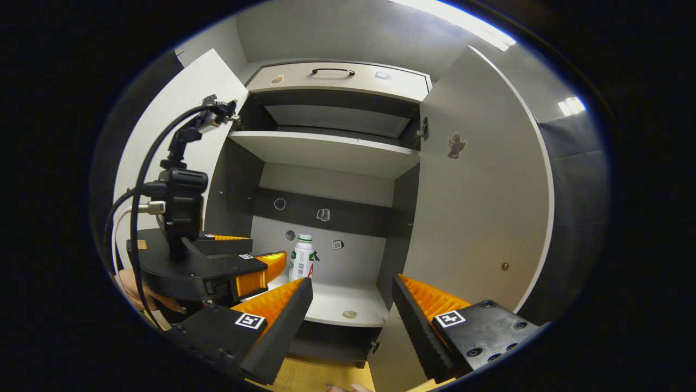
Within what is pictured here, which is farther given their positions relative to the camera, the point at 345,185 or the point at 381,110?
the point at 345,185

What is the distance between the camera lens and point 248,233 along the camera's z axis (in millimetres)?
535

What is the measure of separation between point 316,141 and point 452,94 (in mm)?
299

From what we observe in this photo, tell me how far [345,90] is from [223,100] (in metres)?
0.302

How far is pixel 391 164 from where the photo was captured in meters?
0.429

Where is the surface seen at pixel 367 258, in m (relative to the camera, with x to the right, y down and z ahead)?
(0.062, 0.222, 0.553)

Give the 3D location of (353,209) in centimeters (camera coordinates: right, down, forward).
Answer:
(1.2, 3.4, 56.6)

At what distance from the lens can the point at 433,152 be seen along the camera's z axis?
0.276m

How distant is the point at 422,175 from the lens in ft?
1.031

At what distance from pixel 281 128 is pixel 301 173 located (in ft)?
0.833

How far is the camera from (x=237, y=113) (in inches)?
13.17

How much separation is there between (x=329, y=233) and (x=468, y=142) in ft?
1.607

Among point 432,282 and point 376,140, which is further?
point 376,140

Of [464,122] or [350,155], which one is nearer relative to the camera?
[464,122]

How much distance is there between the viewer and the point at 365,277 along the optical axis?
0.548 meters

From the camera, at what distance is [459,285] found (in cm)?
14.8

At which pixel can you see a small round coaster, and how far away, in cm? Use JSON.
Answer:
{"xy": [349, 314], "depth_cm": 33.9}

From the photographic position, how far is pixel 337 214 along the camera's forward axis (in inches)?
22.19
